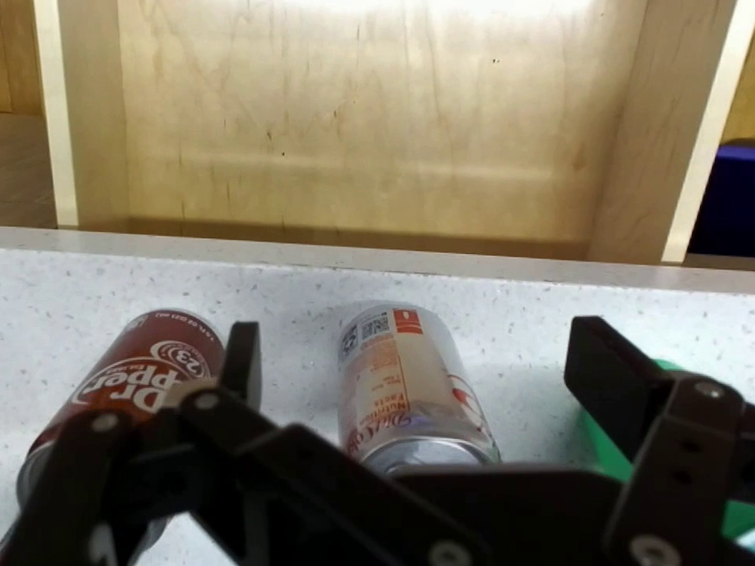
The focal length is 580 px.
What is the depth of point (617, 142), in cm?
39.1
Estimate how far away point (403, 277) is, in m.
0.275
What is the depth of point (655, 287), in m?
0.279
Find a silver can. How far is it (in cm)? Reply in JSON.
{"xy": [409, 386], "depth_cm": 21.6}
